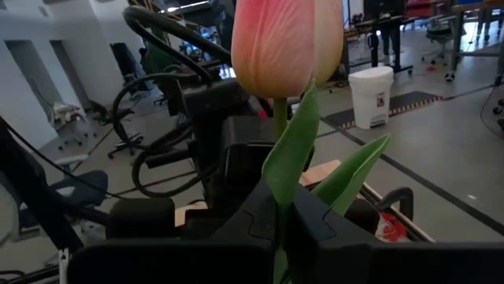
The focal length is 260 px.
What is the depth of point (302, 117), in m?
0.080
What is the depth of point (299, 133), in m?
0.081
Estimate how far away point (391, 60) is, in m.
4.359
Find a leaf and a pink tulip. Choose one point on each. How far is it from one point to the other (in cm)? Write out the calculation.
Leaf: at (287, 157), depth ≈ 8.3 cm
Pink tulip: at (287, 31), depth ≈ 7.9 cm
Gap across the image ≈ 3.9 cm
Depth gap = 8.3 - 7.9 = 0.4 cm
Distance = √(gap across the image² + depth gap²) = √(3.9² + 0.4²) = 3.9 cm
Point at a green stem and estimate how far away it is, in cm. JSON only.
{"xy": [282, 103], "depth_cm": 9.6}
